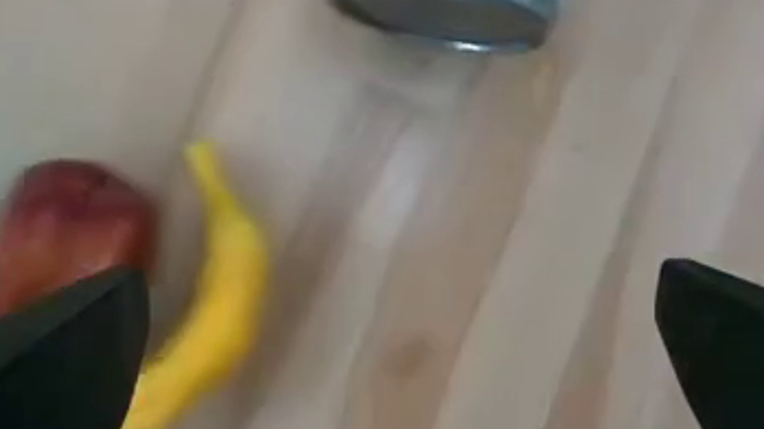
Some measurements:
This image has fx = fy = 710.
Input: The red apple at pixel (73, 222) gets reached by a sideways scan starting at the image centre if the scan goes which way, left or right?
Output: left
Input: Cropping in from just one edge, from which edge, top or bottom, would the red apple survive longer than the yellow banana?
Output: bottom
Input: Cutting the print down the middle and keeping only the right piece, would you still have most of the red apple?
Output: no
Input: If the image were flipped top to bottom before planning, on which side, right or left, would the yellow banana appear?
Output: left
